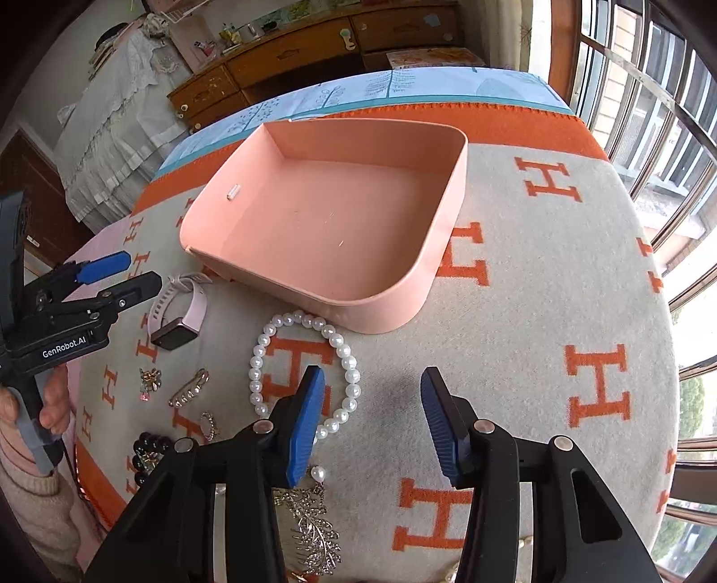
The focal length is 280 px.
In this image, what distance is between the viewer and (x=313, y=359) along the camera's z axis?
0.505 feet

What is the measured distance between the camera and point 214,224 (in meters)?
0.19

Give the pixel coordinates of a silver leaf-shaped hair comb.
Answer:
(314, 534)

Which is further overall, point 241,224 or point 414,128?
point 241,224

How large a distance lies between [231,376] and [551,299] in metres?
0.20

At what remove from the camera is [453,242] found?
0.16 meters

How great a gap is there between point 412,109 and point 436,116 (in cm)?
3.1

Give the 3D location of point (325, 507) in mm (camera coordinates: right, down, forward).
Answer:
(-24, 109, 120)

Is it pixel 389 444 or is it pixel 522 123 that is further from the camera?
pixel 522 123

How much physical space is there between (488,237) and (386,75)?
31.0cm

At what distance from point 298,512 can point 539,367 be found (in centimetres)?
15.4

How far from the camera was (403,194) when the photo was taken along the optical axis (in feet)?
0.59

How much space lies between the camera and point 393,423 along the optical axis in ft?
0.43

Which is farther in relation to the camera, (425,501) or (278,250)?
(278,250)

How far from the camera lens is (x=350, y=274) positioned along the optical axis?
6.56 inches

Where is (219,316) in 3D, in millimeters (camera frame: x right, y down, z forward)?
(-111, 7, 182)

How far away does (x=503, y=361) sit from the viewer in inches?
5.08

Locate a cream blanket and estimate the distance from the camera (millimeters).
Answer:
(538, 291), 137 millimeters

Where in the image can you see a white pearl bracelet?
(269, 345)

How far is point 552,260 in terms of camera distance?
0.462ft

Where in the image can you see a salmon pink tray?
[444, 233]
